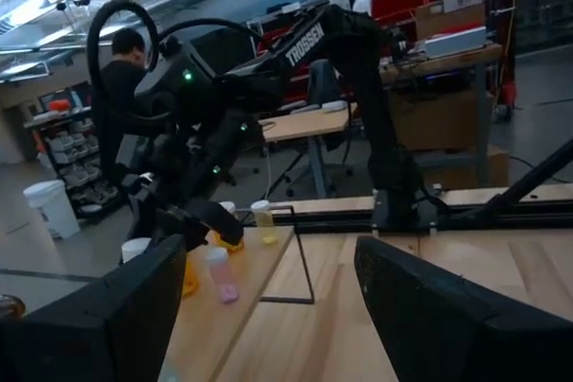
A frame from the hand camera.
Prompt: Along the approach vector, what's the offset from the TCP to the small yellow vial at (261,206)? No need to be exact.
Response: 14 inches

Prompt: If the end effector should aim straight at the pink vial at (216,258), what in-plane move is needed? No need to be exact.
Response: left 2 inches; down 6 inches

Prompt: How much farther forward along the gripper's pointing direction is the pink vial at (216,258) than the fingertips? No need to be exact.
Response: 9 inches

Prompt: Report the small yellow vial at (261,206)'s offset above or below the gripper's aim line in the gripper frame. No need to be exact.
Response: down 5 inches

